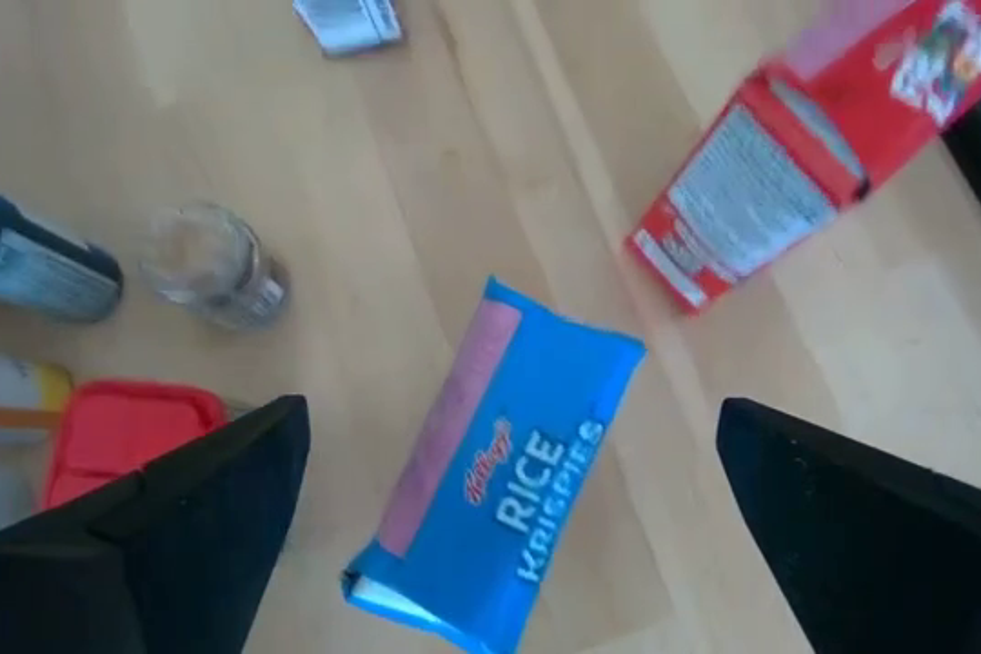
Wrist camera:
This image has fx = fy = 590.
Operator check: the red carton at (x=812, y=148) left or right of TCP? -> right
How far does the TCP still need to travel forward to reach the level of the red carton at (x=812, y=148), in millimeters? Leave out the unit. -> 46
